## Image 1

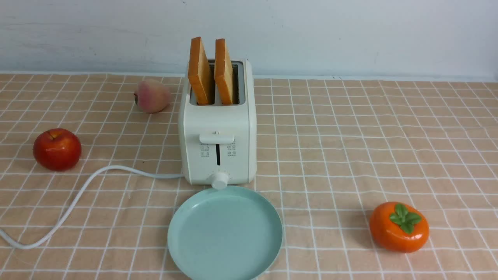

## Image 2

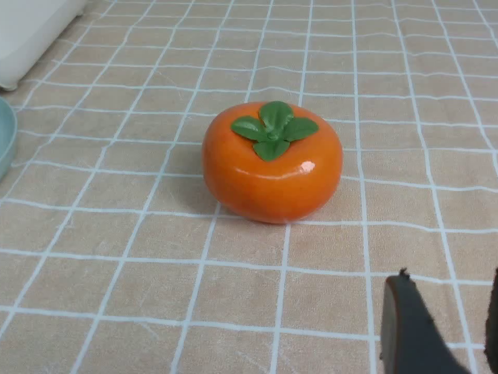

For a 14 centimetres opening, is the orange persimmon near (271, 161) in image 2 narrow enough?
Yes.

